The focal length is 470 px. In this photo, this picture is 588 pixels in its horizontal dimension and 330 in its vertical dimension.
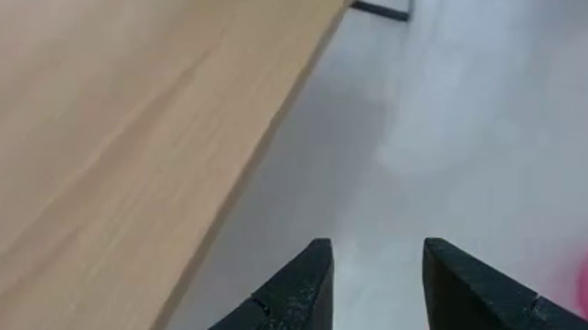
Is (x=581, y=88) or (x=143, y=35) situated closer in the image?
(x=143, y=35)

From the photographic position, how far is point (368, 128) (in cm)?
40.5

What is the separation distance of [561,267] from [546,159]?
0.312 feet

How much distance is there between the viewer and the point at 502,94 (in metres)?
0.41

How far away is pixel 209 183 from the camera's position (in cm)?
21.0

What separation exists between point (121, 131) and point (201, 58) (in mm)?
56

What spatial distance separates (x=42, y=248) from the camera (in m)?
0.20

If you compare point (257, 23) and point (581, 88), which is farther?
point (581, 88)

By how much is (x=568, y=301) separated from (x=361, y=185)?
174 mm

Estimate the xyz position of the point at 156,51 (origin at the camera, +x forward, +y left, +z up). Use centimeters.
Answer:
(25.3, 7.1, 5.9)

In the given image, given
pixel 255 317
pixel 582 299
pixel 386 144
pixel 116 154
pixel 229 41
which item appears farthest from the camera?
pixel 386 144

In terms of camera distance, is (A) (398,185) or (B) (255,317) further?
(A) (398,185)

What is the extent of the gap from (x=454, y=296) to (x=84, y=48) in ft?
0.79

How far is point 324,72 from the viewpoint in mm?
443

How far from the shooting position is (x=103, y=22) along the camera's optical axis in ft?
0.88

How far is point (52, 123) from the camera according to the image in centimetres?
23.3

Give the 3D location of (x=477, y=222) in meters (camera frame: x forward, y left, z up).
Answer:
(0.349, -0.143, -0.045)

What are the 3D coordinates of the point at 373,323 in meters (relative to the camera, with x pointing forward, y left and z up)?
(0.317, -0.056, -0.110)

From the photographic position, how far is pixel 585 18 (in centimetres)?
45.4

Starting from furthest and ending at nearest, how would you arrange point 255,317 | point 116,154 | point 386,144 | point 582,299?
point 386,144, point 582,299, point 116,154, point 255,317

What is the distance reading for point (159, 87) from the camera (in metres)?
0.24

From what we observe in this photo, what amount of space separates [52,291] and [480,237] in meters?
0.28

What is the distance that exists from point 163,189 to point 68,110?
2.73 inches
